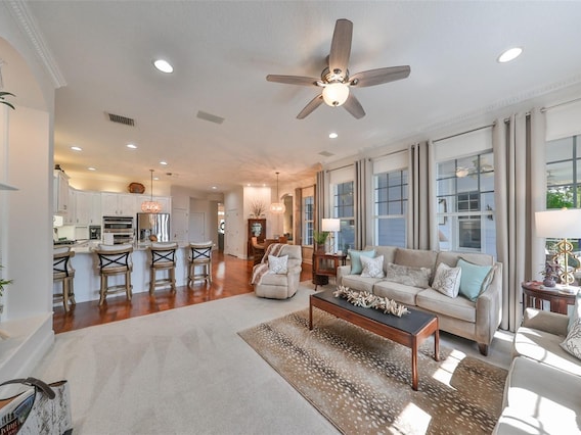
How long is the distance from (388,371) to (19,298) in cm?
377

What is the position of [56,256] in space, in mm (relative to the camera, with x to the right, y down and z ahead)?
(-3364, 572, 3500)

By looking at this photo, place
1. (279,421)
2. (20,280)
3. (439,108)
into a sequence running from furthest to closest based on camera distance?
(439,108)
(20,280)
(279,421)

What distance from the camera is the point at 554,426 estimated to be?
3.10 feet

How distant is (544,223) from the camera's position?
2139 millimetres

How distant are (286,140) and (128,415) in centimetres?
402

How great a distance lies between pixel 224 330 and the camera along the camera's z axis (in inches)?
116

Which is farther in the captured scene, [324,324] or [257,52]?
[324,324]

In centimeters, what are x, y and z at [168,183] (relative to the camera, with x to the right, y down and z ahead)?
(-433, -123, 839)

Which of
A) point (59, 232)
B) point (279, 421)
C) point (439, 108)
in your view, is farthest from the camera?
point (59, 232)

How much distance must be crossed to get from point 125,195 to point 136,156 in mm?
3007

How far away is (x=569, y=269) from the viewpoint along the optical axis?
242cm

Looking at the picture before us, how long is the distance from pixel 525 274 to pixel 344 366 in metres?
2.60

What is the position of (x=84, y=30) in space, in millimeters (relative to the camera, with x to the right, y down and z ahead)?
(-1680, -1544, 1967)

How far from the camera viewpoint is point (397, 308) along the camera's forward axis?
2253 mm

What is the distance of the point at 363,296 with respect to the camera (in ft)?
8.52

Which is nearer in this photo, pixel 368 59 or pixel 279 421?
pixel 279 421

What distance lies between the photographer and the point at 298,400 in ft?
5.79

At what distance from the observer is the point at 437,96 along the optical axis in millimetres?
2756

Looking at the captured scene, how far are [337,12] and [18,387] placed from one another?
3801mm

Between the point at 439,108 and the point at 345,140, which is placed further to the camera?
the point at 345,140

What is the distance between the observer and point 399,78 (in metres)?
1.90

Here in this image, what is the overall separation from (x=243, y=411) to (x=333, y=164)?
494 cm
